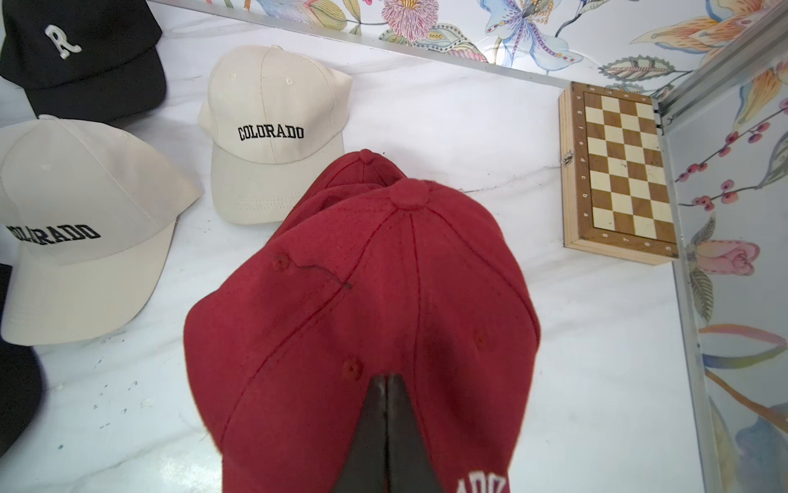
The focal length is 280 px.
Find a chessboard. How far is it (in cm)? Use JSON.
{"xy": [617, 199], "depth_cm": 35.5}
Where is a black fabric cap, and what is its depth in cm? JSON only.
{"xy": [69, 42], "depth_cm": 35.0}
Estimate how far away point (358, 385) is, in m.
0.098
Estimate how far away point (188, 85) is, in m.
0.415
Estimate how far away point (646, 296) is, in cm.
34.8
